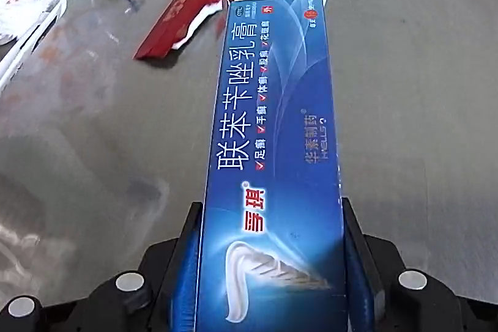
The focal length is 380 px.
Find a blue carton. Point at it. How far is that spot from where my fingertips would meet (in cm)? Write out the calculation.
Where the fingertips would meet: pixel (277, 218), depth ≈ 12.9 cm
Blue carton: pixel (273, 268), depth ≈ 8.9 cm
Forward = object depth - fingertip depth = 8.9 - 12.9 = -4.0 cm
Right of the fingertips ≈ -0.1 cm
Down from the fingertips ≈ 0.2 cm
Straight-line distance = sqrt(forward^2 + right^2 + down^2) = sqrt((-4.0)^2 + (-0.1)^2 + 0.2^2) = 4.0 cm
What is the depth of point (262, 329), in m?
0.081
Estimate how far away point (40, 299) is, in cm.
16.5
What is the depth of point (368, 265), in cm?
8.1
